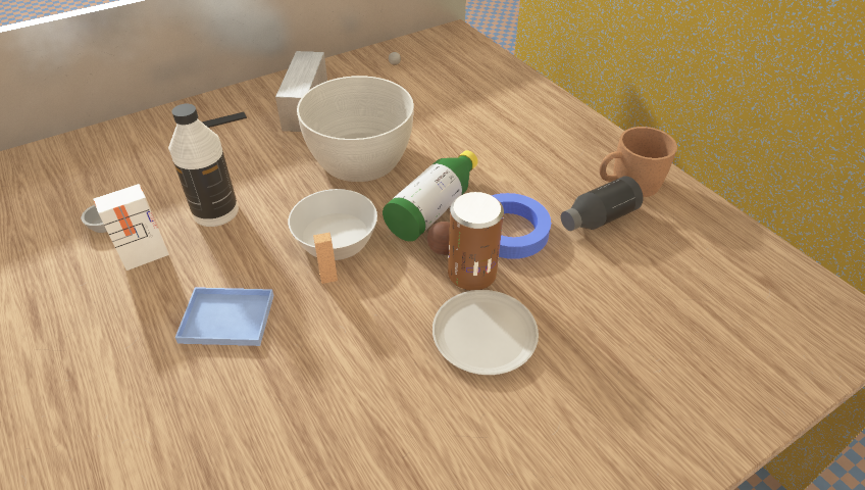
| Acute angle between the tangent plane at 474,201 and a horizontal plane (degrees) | 0 degrees |
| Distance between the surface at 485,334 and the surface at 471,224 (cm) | 14.1 centimetres |
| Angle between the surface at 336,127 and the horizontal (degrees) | 66 degrees |
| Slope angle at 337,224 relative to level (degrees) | 0 degrees |
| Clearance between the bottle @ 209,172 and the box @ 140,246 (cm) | 5.4 centimetres |
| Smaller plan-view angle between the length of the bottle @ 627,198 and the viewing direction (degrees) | 58 degrees |
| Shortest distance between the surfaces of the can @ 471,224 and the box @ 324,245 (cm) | 14.9 centimetres |
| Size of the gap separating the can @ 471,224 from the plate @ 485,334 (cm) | 0.4 centimetres |
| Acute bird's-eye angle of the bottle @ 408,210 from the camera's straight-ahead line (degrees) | 35 degrees |
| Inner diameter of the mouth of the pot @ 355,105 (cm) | 17.4 centimetres |
